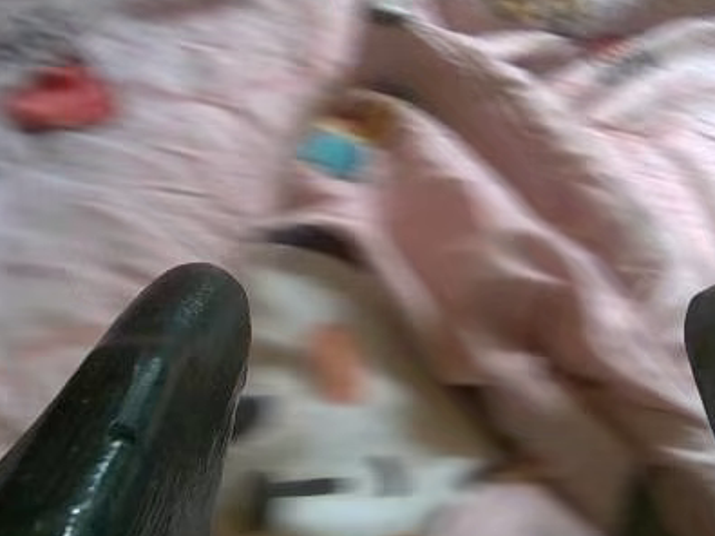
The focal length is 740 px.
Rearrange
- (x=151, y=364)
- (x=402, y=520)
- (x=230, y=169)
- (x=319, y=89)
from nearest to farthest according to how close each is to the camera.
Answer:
(x=151, y=364) < (x=402, y=520) < (x=230, y=169) < (x=319, y=89)

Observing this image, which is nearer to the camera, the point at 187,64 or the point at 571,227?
the point at 571,227

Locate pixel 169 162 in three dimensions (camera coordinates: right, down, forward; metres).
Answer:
(-0.104, -0.058, 0.408)

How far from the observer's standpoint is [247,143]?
426mm

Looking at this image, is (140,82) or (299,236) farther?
(140,82)

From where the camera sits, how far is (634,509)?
10.89 inches

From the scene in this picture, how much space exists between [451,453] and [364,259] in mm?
81

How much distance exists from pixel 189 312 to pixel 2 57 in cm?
41.4

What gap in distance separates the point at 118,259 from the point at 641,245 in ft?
0.818

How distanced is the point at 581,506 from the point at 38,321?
0.243 meters

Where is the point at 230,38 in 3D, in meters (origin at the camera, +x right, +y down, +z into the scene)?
(-0.086, -0.154, 0.495)

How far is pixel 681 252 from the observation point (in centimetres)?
37.8

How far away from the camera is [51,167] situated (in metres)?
0.395

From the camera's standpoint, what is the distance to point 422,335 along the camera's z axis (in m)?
0.273

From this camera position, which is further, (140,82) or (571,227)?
(140,82)

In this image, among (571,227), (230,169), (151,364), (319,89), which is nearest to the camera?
(151,364)

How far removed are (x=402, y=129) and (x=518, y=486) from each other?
0.569ft

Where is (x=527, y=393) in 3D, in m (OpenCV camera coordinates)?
(0.062, 0.046, 0.261)

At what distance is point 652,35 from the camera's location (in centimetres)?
52.8

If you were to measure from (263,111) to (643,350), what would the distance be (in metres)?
0.273

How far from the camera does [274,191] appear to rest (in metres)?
0.400

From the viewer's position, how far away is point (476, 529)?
0.238m

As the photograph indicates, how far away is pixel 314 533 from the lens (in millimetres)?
230
